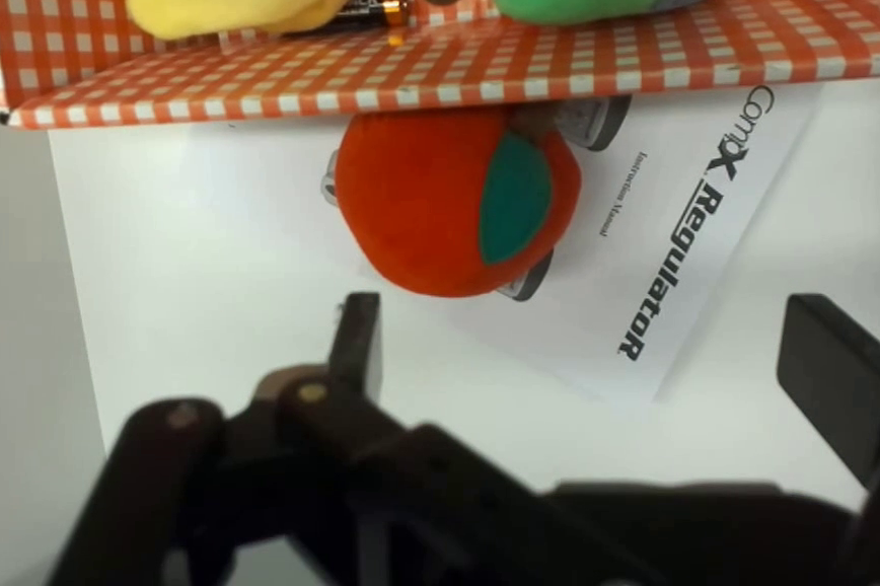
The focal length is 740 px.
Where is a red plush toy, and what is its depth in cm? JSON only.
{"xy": [432, 200], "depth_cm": 21.8}
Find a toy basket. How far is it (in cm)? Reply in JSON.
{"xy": [531, 64], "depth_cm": 18.5}
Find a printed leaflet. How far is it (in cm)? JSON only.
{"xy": [664, 263], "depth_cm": 28.1}
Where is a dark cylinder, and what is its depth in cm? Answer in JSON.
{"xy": [366, 8], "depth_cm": 26.1}
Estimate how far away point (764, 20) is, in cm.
19.3
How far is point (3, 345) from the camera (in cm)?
30.7
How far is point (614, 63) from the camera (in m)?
0.177
